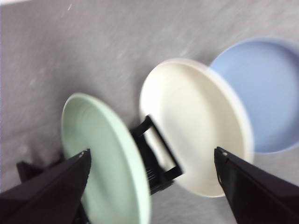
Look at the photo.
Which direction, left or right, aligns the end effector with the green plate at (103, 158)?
left

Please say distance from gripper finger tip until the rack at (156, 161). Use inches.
about 8.7 in

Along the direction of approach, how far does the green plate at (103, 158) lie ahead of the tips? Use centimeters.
about 11.4 cm

